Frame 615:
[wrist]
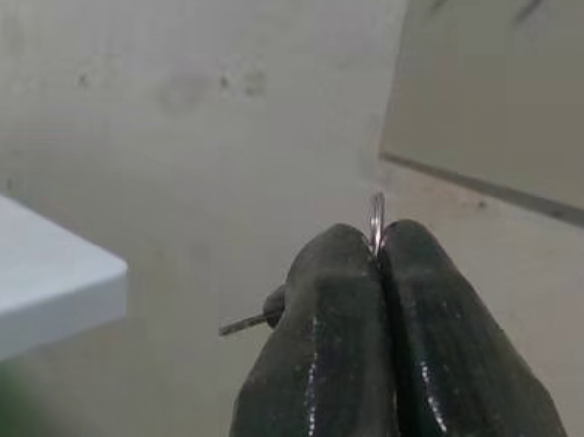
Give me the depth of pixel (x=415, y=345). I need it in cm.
6.6 centimeters
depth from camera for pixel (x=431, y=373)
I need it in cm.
6.3 centimeters
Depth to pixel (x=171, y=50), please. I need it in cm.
63.8 centimeters
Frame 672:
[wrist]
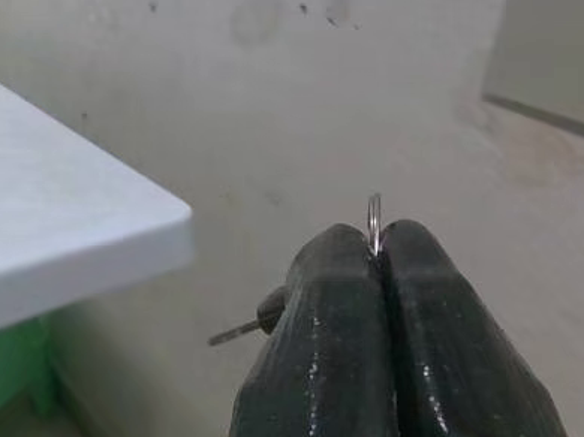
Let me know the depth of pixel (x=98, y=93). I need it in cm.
85.1 centimeters
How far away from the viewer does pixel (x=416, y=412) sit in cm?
6.1 centimeters
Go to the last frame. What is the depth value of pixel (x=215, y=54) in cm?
63.1 centimeters
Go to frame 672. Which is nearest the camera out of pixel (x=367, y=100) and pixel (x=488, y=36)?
pixel (x=488, y=36)
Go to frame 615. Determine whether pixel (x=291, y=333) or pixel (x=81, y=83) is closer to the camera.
pixel (x=291, y=333)
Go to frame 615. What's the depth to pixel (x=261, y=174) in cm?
58.6 centimeters
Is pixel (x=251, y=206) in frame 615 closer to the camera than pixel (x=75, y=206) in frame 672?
no
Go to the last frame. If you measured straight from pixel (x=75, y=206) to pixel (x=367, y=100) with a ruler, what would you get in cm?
25.0 centimeters
